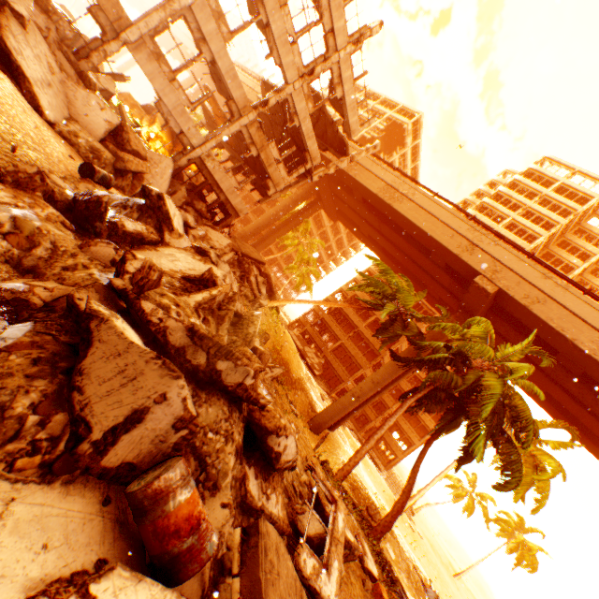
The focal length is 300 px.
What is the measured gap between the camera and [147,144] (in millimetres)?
19406

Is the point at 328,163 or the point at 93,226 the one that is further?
the point at 328,163

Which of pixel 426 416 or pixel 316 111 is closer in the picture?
pixel 316 111

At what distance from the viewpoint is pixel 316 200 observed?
133 feet

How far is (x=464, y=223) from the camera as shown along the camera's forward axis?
80.7ft

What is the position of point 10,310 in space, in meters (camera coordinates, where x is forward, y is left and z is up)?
(3.79, 3.65, -0.14)

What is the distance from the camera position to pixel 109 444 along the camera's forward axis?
9.45 ft

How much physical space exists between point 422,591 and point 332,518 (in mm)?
21225

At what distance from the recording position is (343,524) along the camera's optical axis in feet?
22.1

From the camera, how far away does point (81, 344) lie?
10.3ft

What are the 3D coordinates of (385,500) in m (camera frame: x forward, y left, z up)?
(26.98, -7.72, -18.09)

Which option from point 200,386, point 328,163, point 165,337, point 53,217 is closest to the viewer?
point 165,337

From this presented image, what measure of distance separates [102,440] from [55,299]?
95.0 inches

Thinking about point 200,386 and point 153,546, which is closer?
point 153,546

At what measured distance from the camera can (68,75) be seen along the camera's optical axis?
1094 centimetres

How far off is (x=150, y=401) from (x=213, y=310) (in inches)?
155

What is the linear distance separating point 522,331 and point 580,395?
5470 millimetres

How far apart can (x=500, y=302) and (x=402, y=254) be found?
11731 millimetres

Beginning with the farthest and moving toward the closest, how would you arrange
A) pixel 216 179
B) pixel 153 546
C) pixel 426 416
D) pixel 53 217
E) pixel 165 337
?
1. pixel 426 416
2. pixel 216 179
3. pixel 53 217
4. pixel 165 337
5. pixel 153 546

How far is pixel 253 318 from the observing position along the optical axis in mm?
8508

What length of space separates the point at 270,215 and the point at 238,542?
36977 mm

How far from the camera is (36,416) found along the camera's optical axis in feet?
9.22

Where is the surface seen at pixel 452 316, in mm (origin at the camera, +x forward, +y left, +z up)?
(25391, -12973, -1468)
